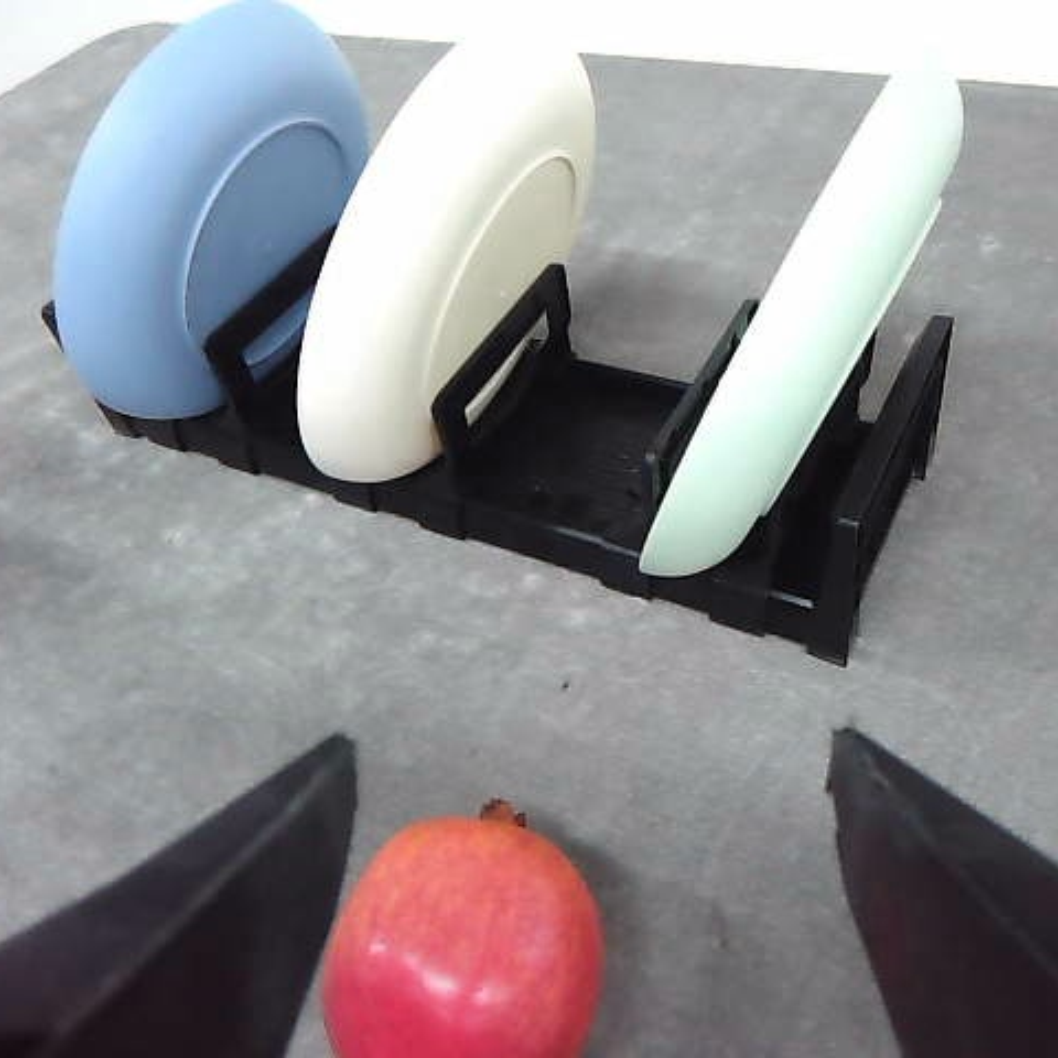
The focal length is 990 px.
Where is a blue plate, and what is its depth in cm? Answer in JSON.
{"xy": [225, 153], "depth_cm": 40.3}
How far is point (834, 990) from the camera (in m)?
0.30
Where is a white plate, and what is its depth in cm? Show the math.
Position in the image: (466, 203)
Edges: (309, 455), (566, 51)
Span in the image = sqrt((566 - 309)^2 + (455 - 51)^2) = 479 px
Actual span ≈ 18.1 cm
Distance = focal length * actual span / span in the image = 990 * 18.1 / 479 = 37.4 cm
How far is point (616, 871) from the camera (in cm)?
33.6
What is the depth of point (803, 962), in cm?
30.9
